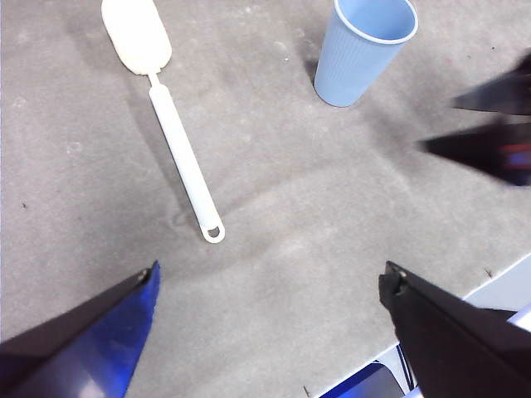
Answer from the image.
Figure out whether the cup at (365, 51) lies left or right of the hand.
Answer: right
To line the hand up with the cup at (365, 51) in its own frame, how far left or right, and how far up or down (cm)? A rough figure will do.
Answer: right 8 centimeters and up 8 centimeters
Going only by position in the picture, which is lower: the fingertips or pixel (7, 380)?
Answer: pixel (7, 380)
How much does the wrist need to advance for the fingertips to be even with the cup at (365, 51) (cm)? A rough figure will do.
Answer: about 26 centimeters
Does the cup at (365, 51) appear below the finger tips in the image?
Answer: no
